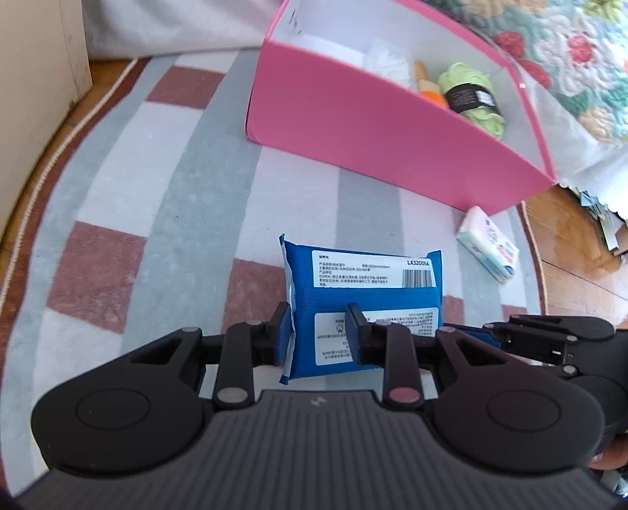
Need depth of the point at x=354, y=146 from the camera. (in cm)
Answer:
22.7
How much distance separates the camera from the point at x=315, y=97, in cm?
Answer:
18.2
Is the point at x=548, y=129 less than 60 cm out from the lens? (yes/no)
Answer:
Yes
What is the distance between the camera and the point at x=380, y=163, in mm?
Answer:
241
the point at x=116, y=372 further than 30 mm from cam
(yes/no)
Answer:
Yes
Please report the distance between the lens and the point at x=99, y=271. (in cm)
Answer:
15.5
